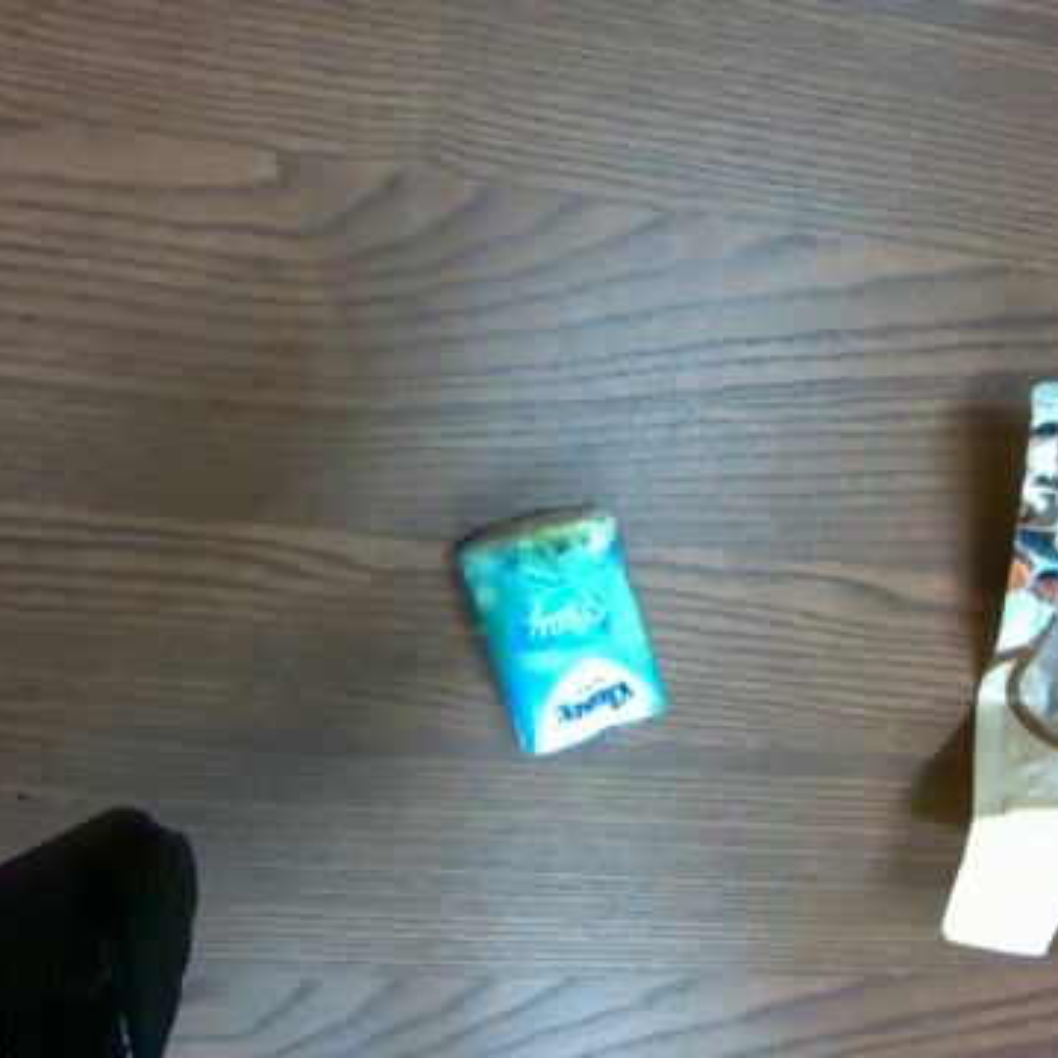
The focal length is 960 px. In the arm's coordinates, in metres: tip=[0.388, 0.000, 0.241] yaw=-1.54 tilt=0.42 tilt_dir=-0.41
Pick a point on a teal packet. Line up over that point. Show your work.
Teal packet: pixel (548, 577)
Spot straight below the gripper: (504, 587)
Error right in the picture: about 0.014 m
Error up in the picture: about 0.004 m
Picture right, in the arm's axes = (cos(yaw), sin(yaw)) = (cos(-1.54), sin(-1.54)) = (0.031, -1.000)
Picture up, in the arm's axes = (-sin(yaw), cos(yaw)) = (1.000, 0.031)
Move = error right * picture right + error up * picture up = 0.014 * (0.031, -1.000) + 0.004 * (1.000, 0.031) = (0.004, -0.014) m
Target = tip + move = (0.388, 0.000) + (0.004, -0.014) = (0.392, -0.014) m
Length of the move = sqrt(0.004^2 + (-0.014)^2) = 0.015 m
Lined up to begin with (within 0.02 m)? 0.015 < 0.02, so yes
